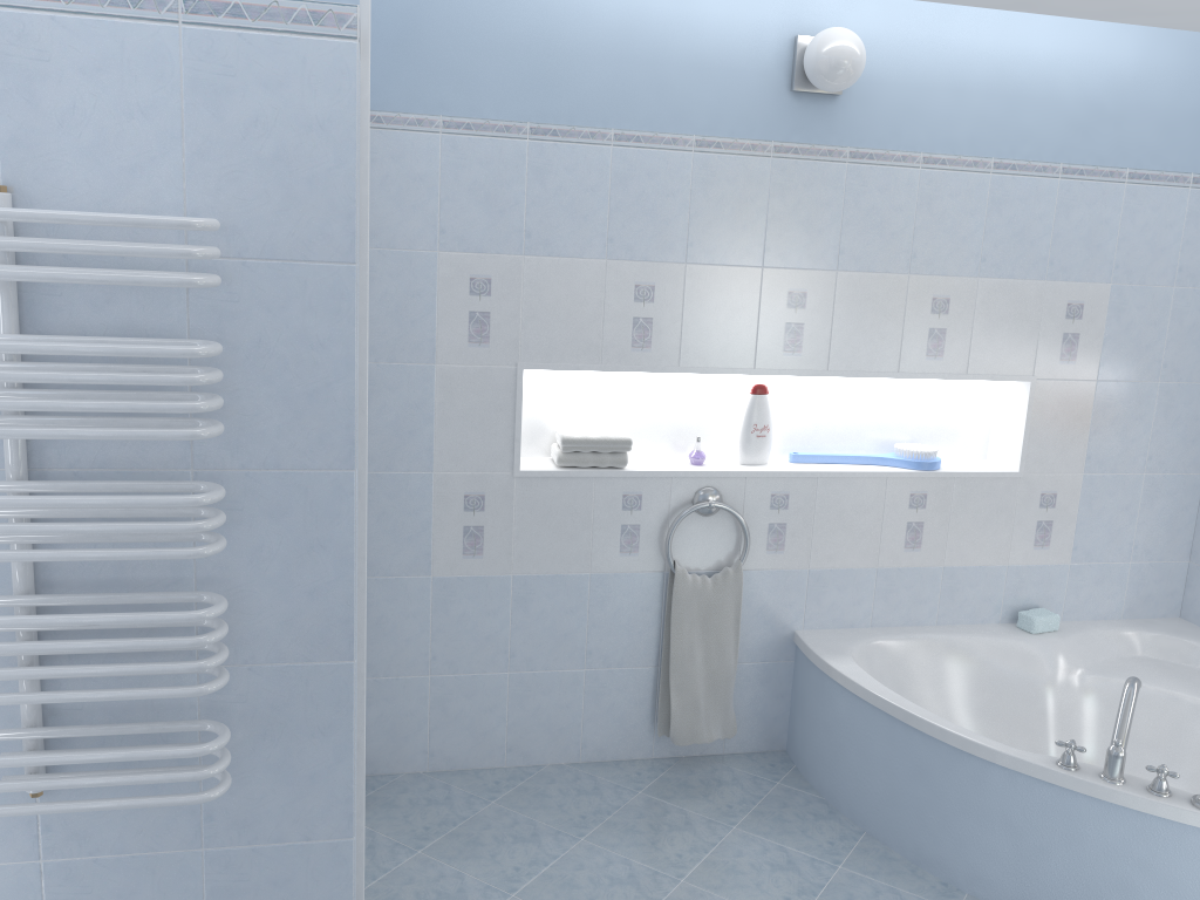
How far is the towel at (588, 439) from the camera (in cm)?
336.8
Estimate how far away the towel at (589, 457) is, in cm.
337.4
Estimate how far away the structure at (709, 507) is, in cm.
339.6
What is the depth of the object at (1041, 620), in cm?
369.3
